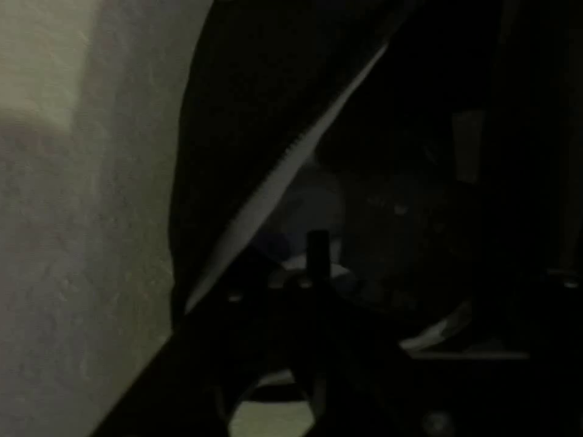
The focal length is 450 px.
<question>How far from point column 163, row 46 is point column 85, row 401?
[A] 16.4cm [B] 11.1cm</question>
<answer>A</answer>
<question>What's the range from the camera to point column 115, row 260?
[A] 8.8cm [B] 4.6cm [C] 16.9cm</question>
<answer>C</answer>
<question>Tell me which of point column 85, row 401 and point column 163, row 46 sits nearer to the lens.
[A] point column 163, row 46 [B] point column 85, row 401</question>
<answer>B</answer>
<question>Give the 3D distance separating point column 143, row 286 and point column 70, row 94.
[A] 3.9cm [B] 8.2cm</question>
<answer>B</answer>
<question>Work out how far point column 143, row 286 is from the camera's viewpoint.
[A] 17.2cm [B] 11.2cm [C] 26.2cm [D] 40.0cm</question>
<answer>A</answer>
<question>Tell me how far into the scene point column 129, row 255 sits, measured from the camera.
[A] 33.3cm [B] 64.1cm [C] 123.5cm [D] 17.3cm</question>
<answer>D</answer>
